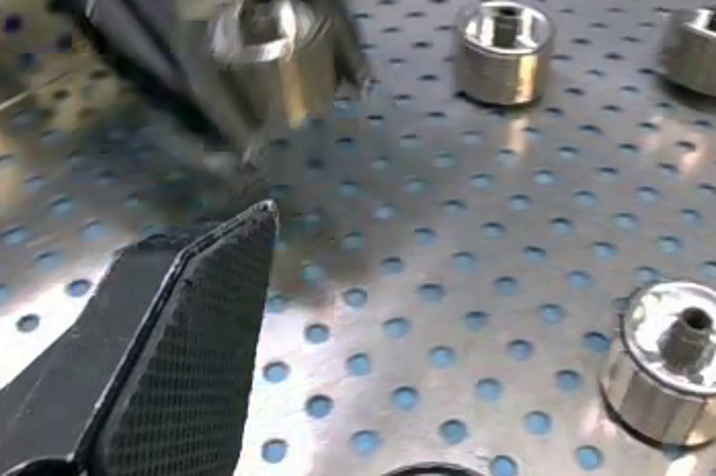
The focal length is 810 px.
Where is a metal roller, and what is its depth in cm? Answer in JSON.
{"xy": [682, 358], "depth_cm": 19.4}
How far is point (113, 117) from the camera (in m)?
0.275
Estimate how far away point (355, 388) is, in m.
0.212
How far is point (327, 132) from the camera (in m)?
0.280
